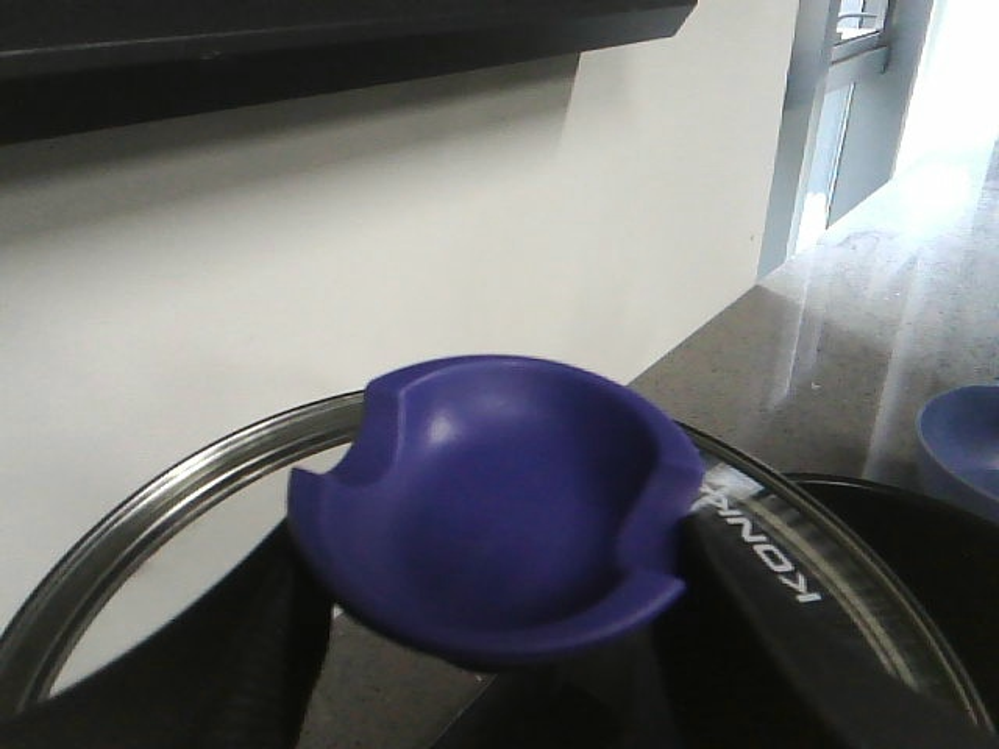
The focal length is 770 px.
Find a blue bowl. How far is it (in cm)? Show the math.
Pixel: (504, 503)
Opposite edges: (293, 474), (674, 542)
Apparent size = √((674 - 293)² + (542 - 474)²) = 387 px
Physical size ≈ 5.5 cm
Distance = focal length × physical size / apparent size = 770 × 5.5 / 387 = 10.9 cm
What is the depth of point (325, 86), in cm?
27.0
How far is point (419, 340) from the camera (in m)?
0.440
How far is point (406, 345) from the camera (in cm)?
43.3
